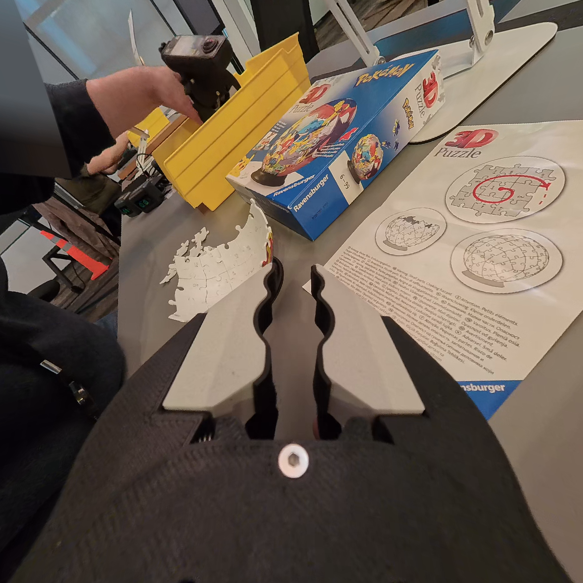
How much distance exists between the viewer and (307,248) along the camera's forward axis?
250 millimetres

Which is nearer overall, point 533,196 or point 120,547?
point 120,547

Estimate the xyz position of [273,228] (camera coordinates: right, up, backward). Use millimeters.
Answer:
(-22, 76, -305)

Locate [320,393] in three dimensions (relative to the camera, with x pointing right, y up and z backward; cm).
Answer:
(0.9, -3.1, -7.6)

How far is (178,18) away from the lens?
3.540 meters

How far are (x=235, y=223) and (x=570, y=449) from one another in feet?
1.220

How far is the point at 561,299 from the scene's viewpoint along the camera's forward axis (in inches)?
4.87

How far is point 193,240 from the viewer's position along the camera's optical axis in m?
0.412

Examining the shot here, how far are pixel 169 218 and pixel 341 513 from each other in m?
0.624

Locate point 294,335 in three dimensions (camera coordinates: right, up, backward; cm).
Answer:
(0.2, -3.6, -19.9)

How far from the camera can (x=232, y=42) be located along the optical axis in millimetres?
3673

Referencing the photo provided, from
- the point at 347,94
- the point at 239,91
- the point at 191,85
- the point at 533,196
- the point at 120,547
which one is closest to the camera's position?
the point at 120,547

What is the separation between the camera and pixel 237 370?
73 mm

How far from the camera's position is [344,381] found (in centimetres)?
7.0

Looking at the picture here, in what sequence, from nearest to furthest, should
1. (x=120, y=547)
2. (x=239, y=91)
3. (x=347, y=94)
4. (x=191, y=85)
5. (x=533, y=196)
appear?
(x=120, y=547)
(x=533, y=196)
(x=347, y=94)
(x=239, y=91)
(x=191, y=85)

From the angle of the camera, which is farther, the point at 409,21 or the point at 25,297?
the point at 409,21

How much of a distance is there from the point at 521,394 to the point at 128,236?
80.2 centimetres

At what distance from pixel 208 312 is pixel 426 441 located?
0.078 metres

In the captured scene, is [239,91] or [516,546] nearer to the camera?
[516,546]

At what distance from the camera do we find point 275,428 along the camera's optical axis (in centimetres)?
16.5

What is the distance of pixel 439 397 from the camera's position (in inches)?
2.60

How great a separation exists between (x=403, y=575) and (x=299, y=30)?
1433 millimetres

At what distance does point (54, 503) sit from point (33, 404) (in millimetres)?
83
